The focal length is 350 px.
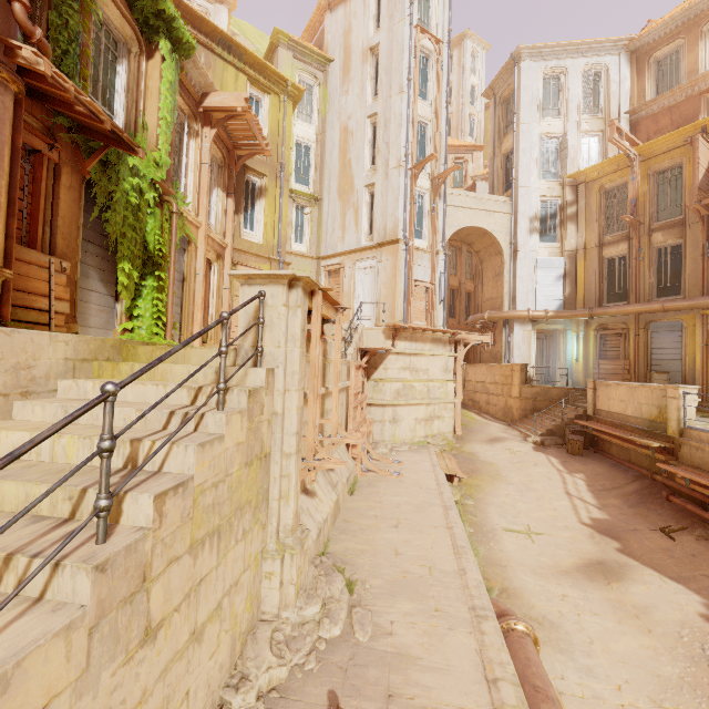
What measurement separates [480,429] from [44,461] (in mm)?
17623

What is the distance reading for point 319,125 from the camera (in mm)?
21609

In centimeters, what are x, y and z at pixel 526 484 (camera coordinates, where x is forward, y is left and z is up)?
(1209, -587, -444)

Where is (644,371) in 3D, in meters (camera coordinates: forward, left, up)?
(17.86, -14.59, -0.87)

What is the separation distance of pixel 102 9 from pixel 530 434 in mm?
19563

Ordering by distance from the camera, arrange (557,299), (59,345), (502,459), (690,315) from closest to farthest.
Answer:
(59,345)
(502,459)
(690,315)
(557,299)

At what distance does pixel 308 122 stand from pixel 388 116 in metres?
5.73

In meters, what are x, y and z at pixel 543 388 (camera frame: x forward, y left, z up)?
(18.62, -9.92, -1.78)

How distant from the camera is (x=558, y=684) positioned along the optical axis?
220 inches

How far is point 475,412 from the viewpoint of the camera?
21.5m

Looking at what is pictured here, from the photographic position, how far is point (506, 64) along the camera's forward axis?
2231 centimetres

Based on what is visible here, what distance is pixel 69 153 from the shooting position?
7137 mm

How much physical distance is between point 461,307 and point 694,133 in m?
17.4

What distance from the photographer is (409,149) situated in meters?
18.4

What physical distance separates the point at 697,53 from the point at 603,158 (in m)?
5.64

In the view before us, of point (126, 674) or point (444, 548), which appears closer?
point (126, 674)

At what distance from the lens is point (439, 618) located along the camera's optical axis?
190 inches

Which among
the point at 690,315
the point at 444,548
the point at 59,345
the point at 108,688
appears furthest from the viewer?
the point at 690,315

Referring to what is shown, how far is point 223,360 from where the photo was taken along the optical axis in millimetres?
3604

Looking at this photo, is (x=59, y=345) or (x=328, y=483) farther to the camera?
(x=328, y=483)

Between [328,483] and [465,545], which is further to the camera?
[328,483]

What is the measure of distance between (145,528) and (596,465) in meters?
14.8

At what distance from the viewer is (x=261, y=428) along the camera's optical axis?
431 centimetres
